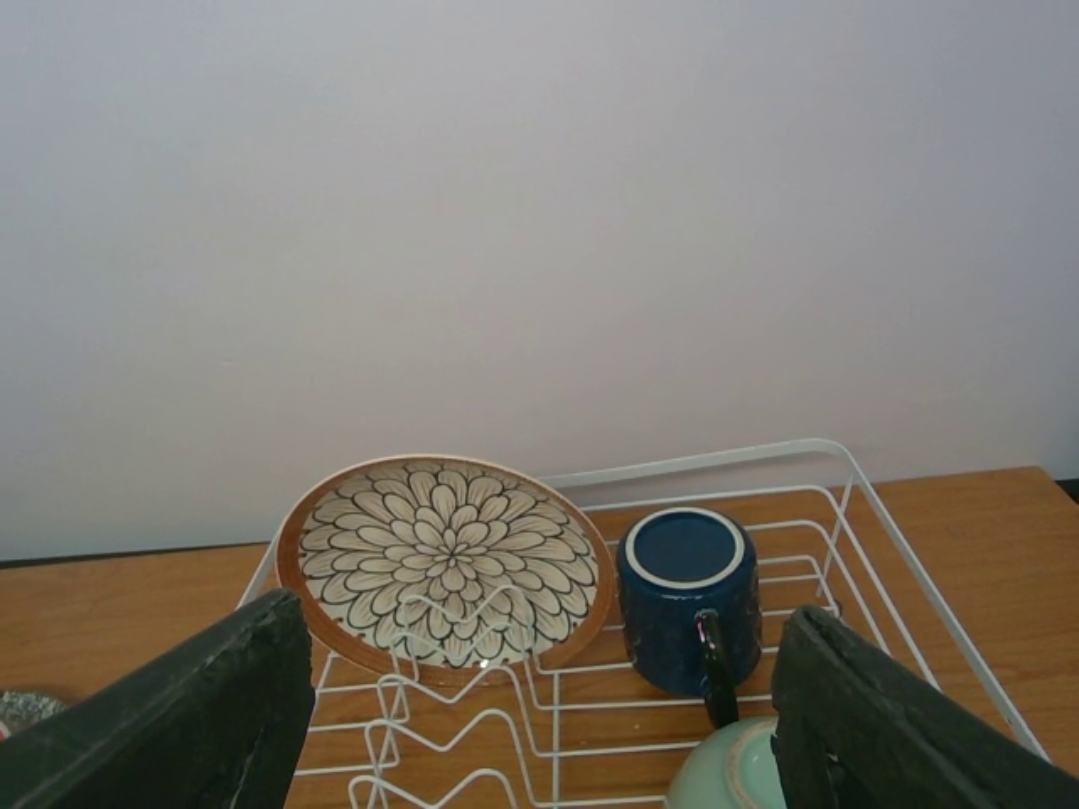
the depth move for the green bowl at (729,774) to reach the rack at (810,455), relative to the camera, is farther
Horizontal move in the image needed to bring the blue mug to the petal plate at (447,557): left.
In distance from the camera, the rack at (810,455) compared with the blue mug is farther.
Carrying the green bowl at (729,774) to the petal plate at (447,557) means a horizontal move to the left in the frame.
In image terms, the vertical direction the petal plate at (447,557) must move to reach the green bowl at (729,774) is down.
Moving the petal plate at (447,557) over to the rack at (810,455) requires a horizontal shift in the frame to the right.
Toward the blue mug, the rack at (810,455) must move in the image in this vertical direction: down.
